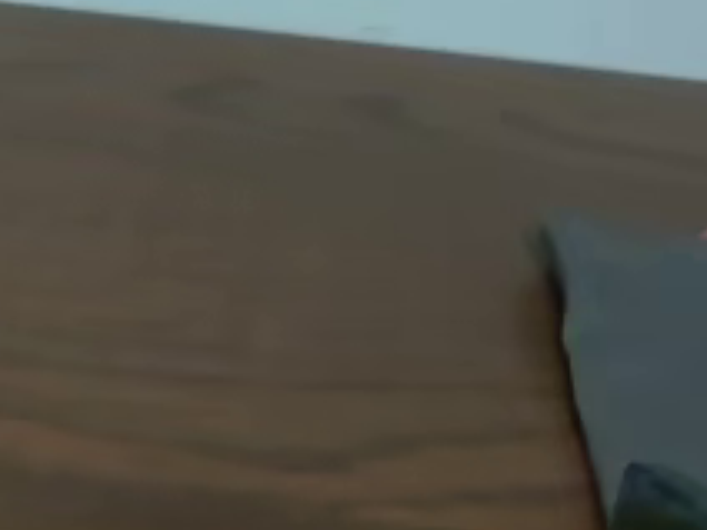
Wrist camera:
**Give me the range from the camera to pixel <555, 335>. Give it in inches.**
16.8 inches, roughly.

**How far is pixel <321, 265> from me, looking through this camera? Give it in inches.**
Approximately 17.0 inches.

**Compare the depth of pixel <91, 481> and pixel <65, 25>; which is closer to the camera?**
pixel <91, 481>

**So how far away from us is pixel <378, 218> in this picture? Give it in inches.**
That's 18.4 inches.

**Estimate how far from the lens pixel <255, 321> is. Give it in inches.**
Looks like 15.5 inches.

**Distance of pixel <85, 188> from the lens? Give it in inches.**
It's roughly 17.3 inches from the lens.

**Please estimate how far pixel <555, 335> lies from pixel <321, 265>. Give it in inches.**
~3.4 inches

